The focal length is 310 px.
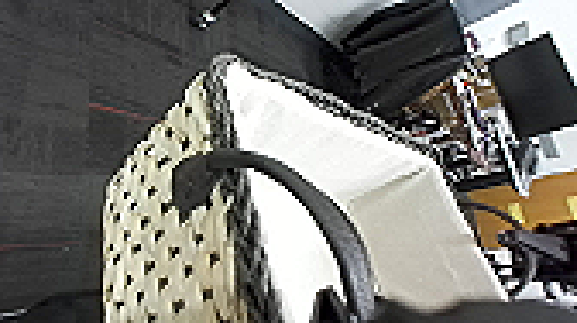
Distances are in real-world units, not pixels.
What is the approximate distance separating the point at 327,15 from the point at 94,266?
77.27 inches

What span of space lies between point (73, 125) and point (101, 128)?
0.08 meters

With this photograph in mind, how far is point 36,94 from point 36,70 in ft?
0.26

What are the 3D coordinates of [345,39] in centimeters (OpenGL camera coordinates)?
(39.9, 85.9, -202.3)

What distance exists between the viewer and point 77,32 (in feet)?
3.37

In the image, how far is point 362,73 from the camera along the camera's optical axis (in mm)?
1807

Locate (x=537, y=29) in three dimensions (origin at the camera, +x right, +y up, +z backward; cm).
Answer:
(199.8, 111.3, -241.5)

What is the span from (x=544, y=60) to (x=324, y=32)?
4.638 feet

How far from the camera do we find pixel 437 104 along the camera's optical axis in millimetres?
2309

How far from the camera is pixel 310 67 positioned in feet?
7.34

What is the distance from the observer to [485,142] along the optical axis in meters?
2.11

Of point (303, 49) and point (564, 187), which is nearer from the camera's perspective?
point (303, 49)

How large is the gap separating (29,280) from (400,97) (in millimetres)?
1740

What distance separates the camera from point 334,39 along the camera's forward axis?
7.587ft

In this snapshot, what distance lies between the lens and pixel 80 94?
98.3 centimetres

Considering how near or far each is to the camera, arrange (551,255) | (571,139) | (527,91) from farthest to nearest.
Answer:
(571,139), (527,91), (551,255)

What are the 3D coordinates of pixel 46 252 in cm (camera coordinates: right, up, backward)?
(-62.8, -21.8, -80.6)

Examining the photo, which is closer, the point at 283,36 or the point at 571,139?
the point at 283,36

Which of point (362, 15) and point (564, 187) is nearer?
point (362, 15)

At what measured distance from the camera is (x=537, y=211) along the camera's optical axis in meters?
4.38

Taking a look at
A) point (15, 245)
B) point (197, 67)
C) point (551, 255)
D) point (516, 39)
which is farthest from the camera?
point (516, 39)

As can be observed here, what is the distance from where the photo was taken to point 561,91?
183.0cm

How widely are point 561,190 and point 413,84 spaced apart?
4198mm
